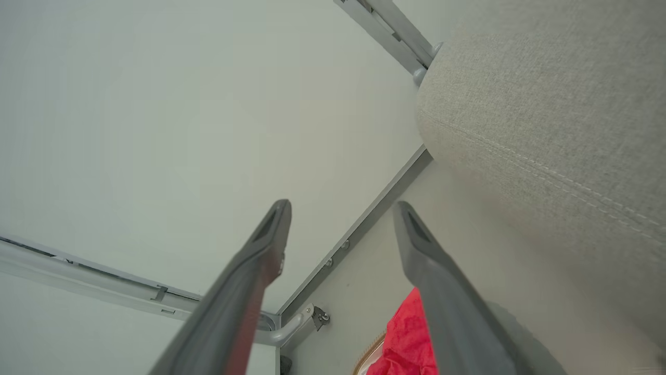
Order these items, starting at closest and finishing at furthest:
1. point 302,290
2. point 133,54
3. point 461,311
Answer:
1. point 461,311
2. point 133,54
3. point 302,290

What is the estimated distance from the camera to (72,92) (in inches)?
20.65

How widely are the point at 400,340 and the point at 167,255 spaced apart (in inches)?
28.12

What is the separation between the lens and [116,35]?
1.623 feet

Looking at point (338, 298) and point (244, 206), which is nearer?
point (244, 206)

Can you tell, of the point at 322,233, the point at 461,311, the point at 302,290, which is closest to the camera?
the point at 461,311

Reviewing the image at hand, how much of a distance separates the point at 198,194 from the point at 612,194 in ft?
2.518

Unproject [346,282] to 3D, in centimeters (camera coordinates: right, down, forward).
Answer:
(4.6, 32.0, 85.1)

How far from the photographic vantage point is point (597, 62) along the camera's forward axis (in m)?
0.168

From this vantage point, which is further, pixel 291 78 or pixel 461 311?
pixel 291 78

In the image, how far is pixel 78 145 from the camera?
1.895 ft

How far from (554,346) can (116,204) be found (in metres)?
0.977

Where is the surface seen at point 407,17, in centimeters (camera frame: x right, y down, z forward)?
(17.0, -38.2, 57.3)

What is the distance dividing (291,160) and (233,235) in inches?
11.83

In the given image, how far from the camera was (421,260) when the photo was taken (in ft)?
0.266

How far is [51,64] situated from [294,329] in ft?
3.000

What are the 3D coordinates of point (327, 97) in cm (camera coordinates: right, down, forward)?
(-1.2, -22.0, 63.0)

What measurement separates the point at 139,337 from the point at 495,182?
0.866 metres

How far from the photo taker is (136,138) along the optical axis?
0.598 metres

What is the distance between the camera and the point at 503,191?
0.807 feet

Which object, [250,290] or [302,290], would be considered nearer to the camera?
[250,290]

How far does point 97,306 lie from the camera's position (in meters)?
0.637

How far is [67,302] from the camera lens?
608 mm
